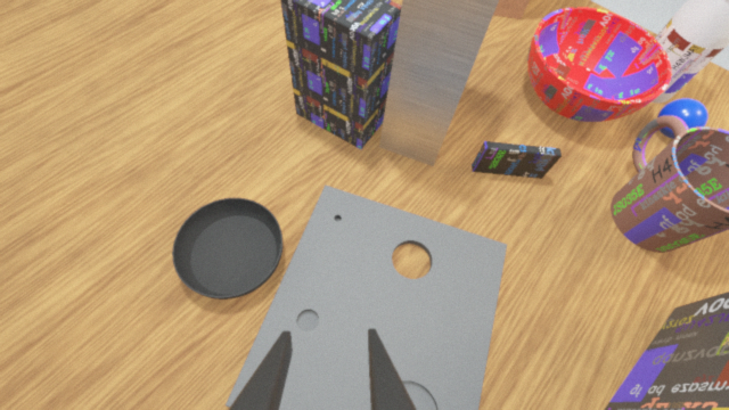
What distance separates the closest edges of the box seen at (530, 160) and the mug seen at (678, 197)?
6.3 cm

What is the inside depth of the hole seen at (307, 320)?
0.6 cm

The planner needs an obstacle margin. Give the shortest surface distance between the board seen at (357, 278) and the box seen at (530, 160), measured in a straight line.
6.6 cm

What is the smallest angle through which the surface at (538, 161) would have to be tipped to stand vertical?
0 deg

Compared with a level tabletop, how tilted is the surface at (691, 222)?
86 deg

